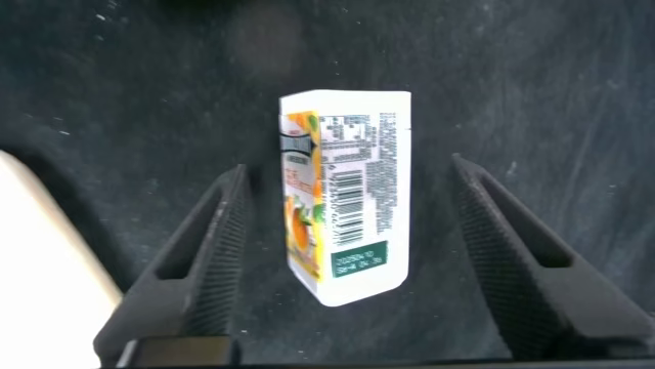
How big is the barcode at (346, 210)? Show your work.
Physical span ≈ 2.6 cm
Edges: (346, 171), (346, 244)
Span in pixels = 244 - 171 = 73 px
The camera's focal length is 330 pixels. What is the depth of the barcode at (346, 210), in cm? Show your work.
Distance from the camera = focal length · physical span / span in pixels = 330 · 2.6 / 73 = 11.8 cm
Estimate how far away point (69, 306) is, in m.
0.10
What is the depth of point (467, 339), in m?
0.21
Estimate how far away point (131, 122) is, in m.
0.12
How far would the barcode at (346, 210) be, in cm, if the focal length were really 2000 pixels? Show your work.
Distance from the camera = focal length · physical span / span in pixels = 2000 · 2.6 / 73 = 71.2 cm
